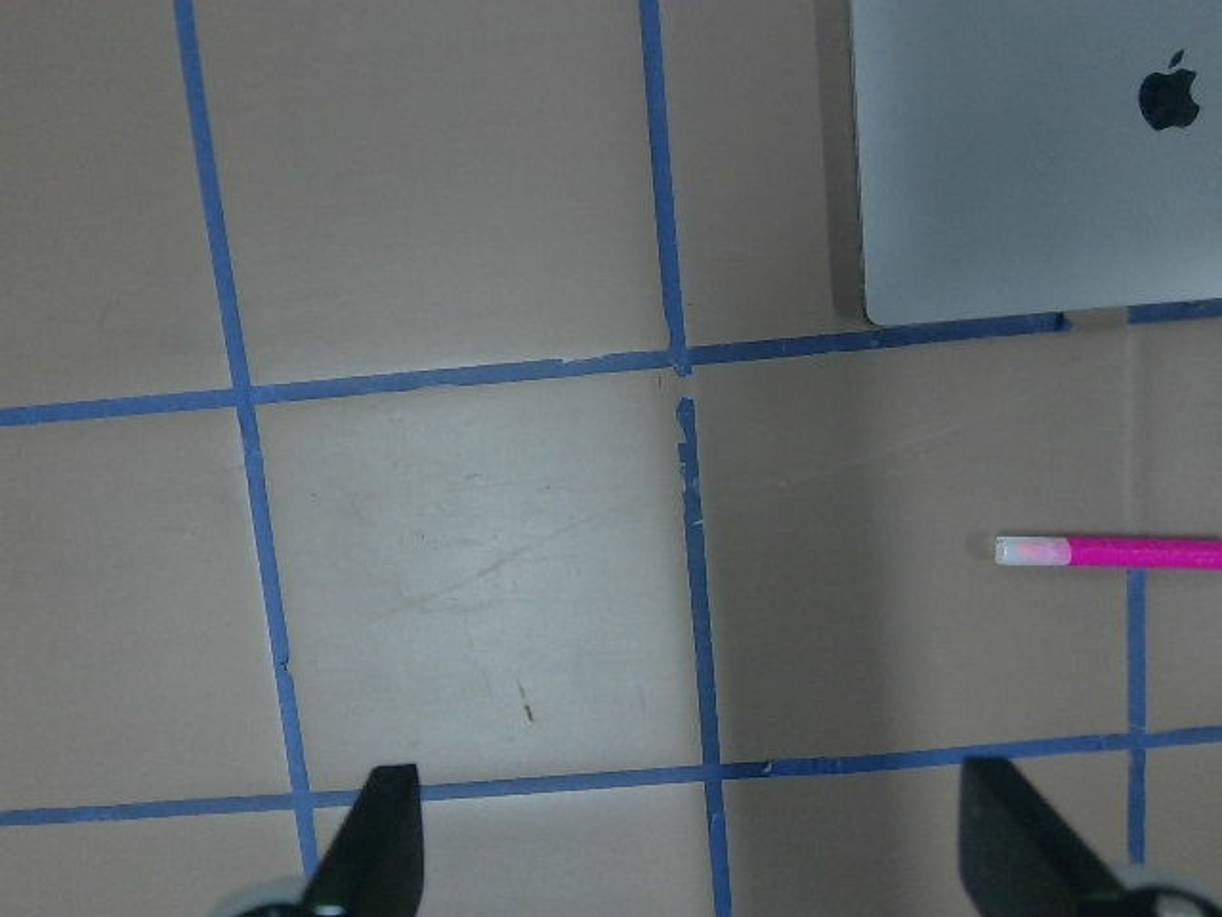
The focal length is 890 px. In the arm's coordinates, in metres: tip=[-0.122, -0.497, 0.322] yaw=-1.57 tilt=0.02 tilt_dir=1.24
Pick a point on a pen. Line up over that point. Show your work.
Pen: pixel (1108, 554)
Where the gripper would land: (655, 501)
Gap right in the picture ~ 0.245 m
Gap up in the picture ~ -0.032 m
Picture right, in the arm's axes = (cos(yaw), sin(yaw)) = (cos(-1.57), sin(-1.57)) = (0.001, -1.000)
Picture up, in the arm's axes = (-sin(yaw), cos(yaw)) = (1.000, 0.001)
Move = gap right * picture right + gap up * picture up = 0.245 * (0.001, -1.000) + (-0.032) * (1.000, 0.001) = (-0.032, -0.245) m
Target = tip + move = (-0.122, -0.497) + (-0.032, -0.245) = (-0.154, -0.742) m
Length of the move = sqrt((-0.032)**2 + (-0.245)**2) = 0.247 m
Lined up to begin with (within 0.02 m)? 0.247 >= 0.02, so no
